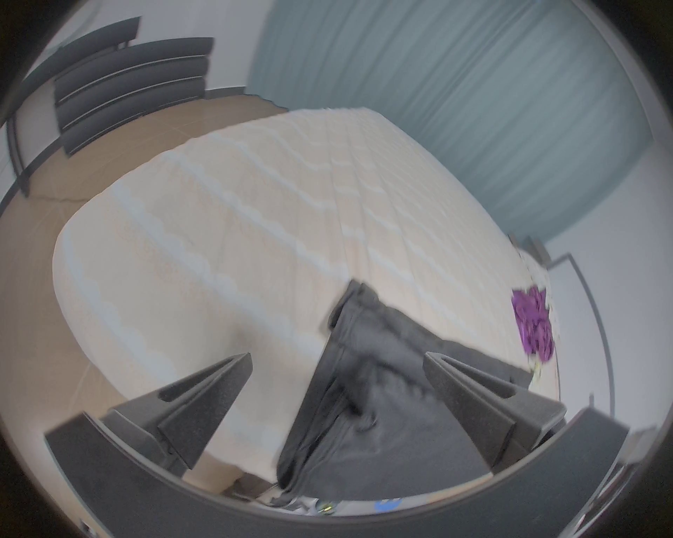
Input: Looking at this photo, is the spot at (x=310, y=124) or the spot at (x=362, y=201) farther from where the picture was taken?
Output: It would be the spot at (x=310, y=124).
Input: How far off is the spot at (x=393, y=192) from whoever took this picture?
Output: The camera is 35.3 centimeters from the spot at (x=393, y=192).
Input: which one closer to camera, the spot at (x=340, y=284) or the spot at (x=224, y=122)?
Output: Going with the spot at (x=340, y=284).
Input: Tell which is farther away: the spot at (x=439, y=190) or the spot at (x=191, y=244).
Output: The more distant is the spot at (x=439, y=190).
